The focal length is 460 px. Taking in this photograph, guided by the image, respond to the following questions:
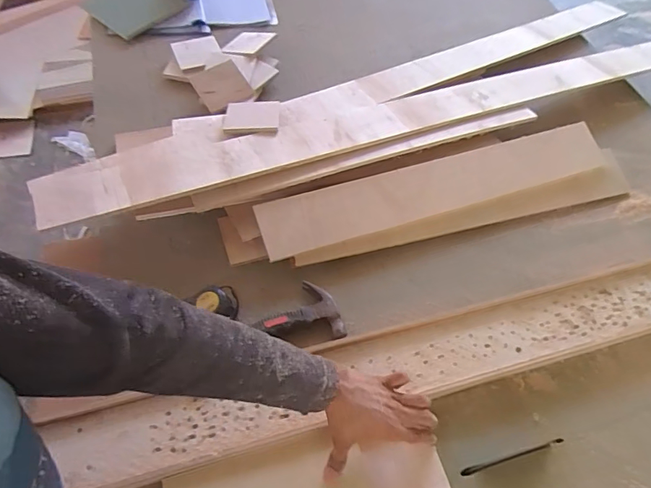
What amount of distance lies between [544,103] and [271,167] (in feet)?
1.907

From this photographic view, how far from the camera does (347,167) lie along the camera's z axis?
0.801m

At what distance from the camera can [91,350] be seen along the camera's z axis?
1.183 ft

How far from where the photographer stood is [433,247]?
0.801 meters

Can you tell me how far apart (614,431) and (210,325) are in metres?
0.584

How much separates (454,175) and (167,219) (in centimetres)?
51.0

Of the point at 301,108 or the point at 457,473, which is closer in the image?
the point at 457,473

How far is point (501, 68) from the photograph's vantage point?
1.000 m

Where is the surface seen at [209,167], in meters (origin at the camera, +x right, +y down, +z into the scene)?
(-0.190, -0.126, 0.749)

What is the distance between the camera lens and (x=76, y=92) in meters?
1.827

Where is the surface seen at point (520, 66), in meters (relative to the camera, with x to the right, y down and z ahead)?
(0.427, -0.388, 1.004)

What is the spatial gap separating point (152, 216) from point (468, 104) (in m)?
0.627

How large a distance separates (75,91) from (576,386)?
1.970m

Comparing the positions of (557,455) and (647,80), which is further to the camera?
(647,80)

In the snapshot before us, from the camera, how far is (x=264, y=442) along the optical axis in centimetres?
59.3

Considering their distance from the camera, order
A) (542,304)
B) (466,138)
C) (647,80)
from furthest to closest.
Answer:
(647,80) > (466,138) > (542,304)

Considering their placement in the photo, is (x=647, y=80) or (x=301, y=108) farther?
(x=647, y=80)

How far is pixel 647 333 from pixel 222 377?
2.175 ft

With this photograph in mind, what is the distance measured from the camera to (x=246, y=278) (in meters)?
0.751

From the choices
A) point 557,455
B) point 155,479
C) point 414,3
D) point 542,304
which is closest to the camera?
point 155,479

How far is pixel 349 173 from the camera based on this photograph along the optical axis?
801 millimetres

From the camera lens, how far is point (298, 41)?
3.417 feet

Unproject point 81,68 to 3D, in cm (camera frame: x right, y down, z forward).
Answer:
(-98.7, -71.1, 185.6)
